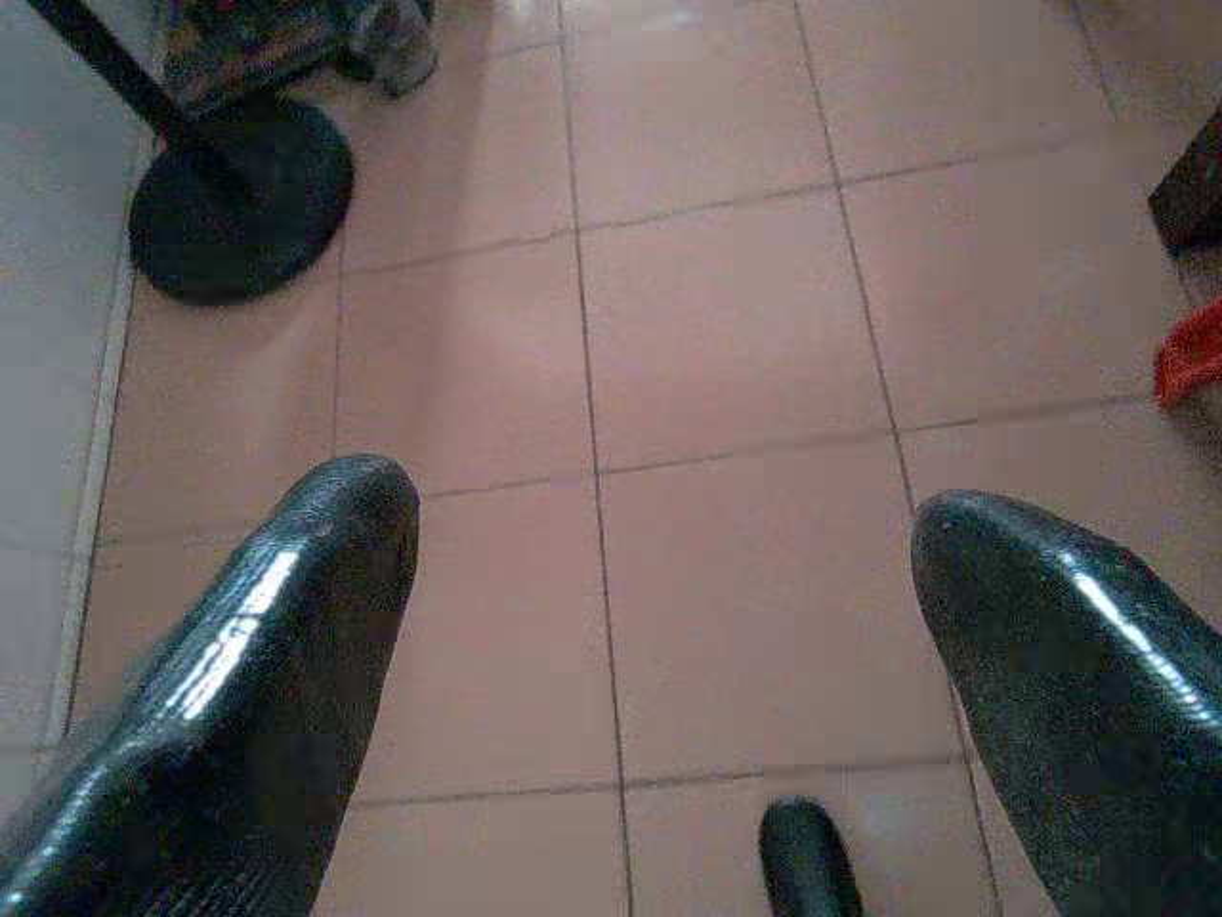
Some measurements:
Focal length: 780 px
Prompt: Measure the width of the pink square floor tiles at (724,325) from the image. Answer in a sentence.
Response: From the image, the width of the pink square floor tiles at (724,325) is estimated at 286 mm.

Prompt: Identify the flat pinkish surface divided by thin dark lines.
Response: It is a tiled floor.

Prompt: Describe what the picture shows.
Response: Shiny black gripper fingers reach over a pinkish tiled floor, with a dark pole on a round base at the upper left and a bit of something red at the right edge.

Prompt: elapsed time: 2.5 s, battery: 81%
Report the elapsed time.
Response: 2.5 s

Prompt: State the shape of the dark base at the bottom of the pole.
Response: The base is round and flat, like a disc.

